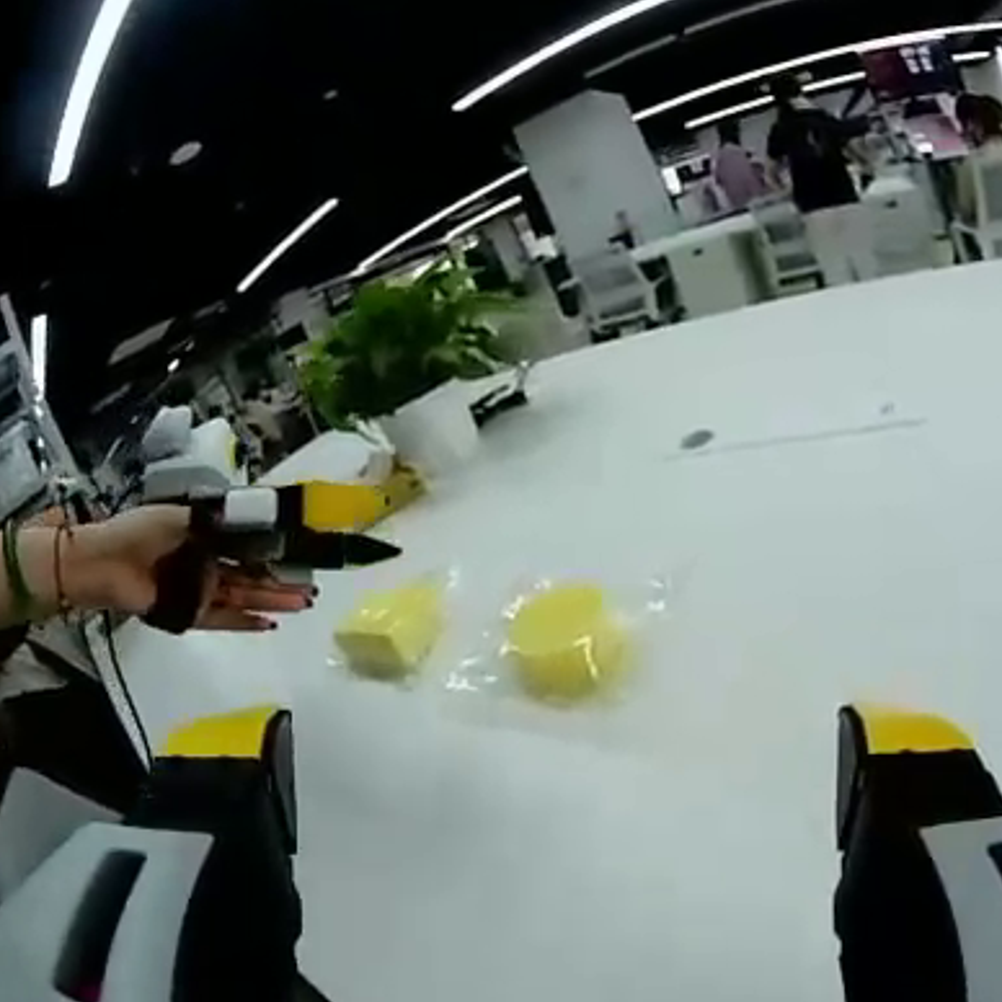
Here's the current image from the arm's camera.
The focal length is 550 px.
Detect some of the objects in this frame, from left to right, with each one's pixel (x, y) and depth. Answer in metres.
1. yellow sponge block: [388, 636]; 0.418 m
2. green potted plant: [396, 360]; 0.755 m
3. yellow sponge block: [566, 641]; 0.330 m
4. white office chair: [615, 293]; 3.425 m
5. white office chair: [781, 228]; 2.659 m

